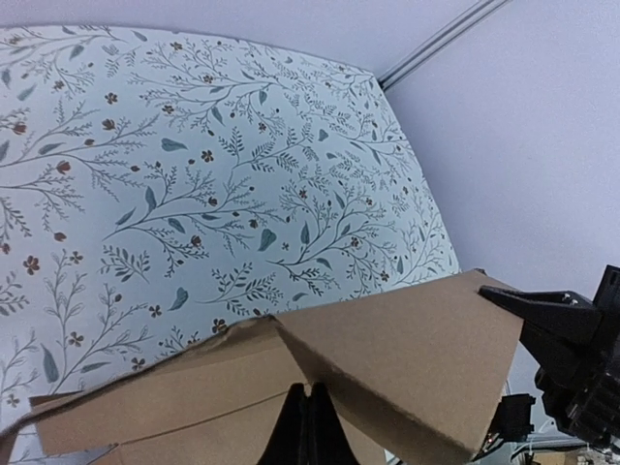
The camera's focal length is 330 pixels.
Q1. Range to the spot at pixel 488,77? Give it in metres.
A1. Estimated at 0.599 metres.

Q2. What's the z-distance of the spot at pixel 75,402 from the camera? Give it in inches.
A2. It's about 8.0 inches away.

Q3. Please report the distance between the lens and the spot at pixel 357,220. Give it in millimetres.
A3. Roughly 509 millimetres.

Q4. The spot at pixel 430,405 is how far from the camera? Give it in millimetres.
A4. I'd estimate 71 millimetres.

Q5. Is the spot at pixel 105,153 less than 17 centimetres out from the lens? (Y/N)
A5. N.

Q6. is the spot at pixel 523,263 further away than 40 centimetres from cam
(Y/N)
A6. Y.

